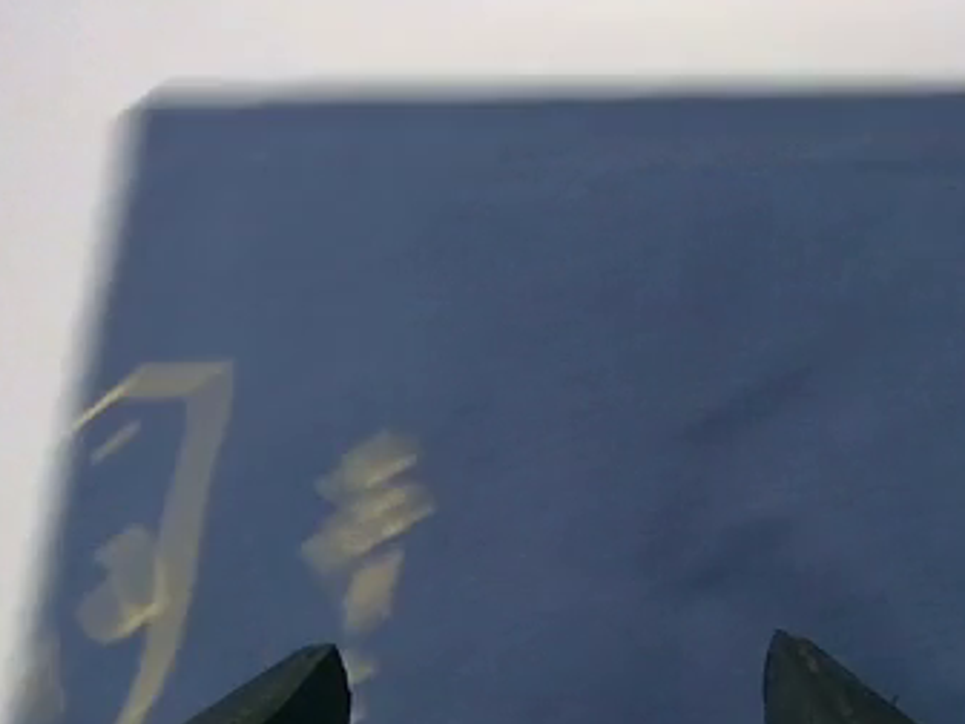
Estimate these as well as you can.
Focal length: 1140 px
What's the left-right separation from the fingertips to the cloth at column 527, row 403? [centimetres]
left 1.5

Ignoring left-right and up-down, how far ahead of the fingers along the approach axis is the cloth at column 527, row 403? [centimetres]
17.9

